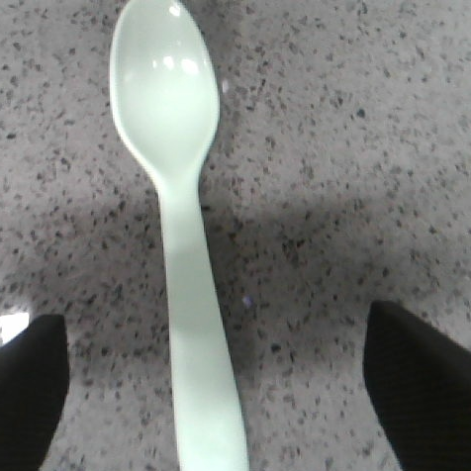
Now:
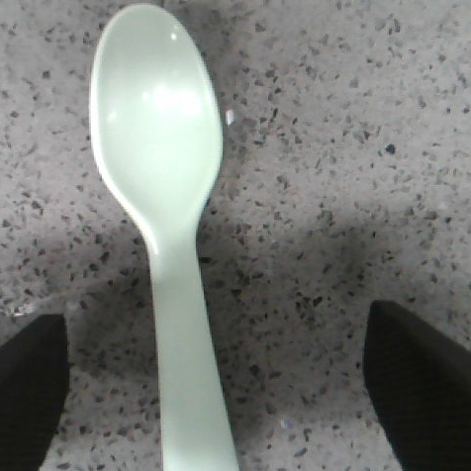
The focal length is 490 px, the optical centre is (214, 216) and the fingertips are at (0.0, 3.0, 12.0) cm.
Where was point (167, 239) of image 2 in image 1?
[174, 190]
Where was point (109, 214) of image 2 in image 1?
[125, 168]
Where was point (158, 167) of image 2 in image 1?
[166, 127]
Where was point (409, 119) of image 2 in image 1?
[376, 87]
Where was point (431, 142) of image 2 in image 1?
[395, 107]
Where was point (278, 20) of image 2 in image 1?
[265, 4]
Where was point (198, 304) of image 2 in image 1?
[201, 249]
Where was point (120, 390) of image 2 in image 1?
[135, 318]
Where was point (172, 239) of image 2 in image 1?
[178, 189]
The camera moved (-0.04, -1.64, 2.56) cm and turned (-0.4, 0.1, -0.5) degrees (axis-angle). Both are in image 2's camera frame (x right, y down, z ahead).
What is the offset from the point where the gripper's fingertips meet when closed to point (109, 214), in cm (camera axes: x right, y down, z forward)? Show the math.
Match in image 1: (125, 168)
Lens distortion: small
Without the rotation = (125, 168) rotated by (0.4, -0.1, 0.5) degrees = (124, 164)
Disparity in y = 164 - 214 = -50 px
Pixels from centre = 164 - 216 = -52 px
Depth = (focal length * move down - pixels from centre * move ahead) / disparity = (490 * (-1.64) - (-52) * 2.56) / (-50) = (-803.6 - (-133.12)) / (-50) = -670.48 / (-50) = 13.4 cm
Right of the camera = (x - centre x) * depth / focal length = (109 - 214) * 13.4 / 490 = -2.9 cm
Down from the camera = (y - centre y) * depth / focal length = (214 - 216) * 13.4 / 490 = -0.1 cm
From the fingertips = (right, down, depth) - fingertips = (-2.9, -0.1, 13.4) - (0.0, 3.0, 12.0) = (-2.9, -3.1, 1.4) cm
Between the fingers? no
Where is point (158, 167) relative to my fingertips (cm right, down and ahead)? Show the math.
Match in image 1: (166, 127)
Lens distortion: small
Without the rotation = (166, 127) rotated by (0.4, -0.1, 0.5) degrees = (166, 123)
Disparity in y = 123 - 167 = -44 px
Pixels from centre = 123 - 216 = -93 px
Depth = (focal length * move down - pixels from centre * move ahead) / disparity = (490 * (-1.64) - (-93) * 2.56) / (-44) = (-803.6 - (-238.08)) / (-44) = -565.52 / (-44) = 12.9 cm
Right of the camera = (x - centre x) * depth / focal length = (158 - 214) * 12.9 / 490 = -1.5 cm
Down from the camera = (y - centre y) * depth / focal length = (167 - 216) * 12.9 / 490 = -1.3 cm
From the fingertips = (right, down, depth) - fingertips = (-1.5, -1.3, 12.9) - (0.0, 3.0, 12.0) = (-1.5, -4.3, 0.9) cm
Between the fingers? no
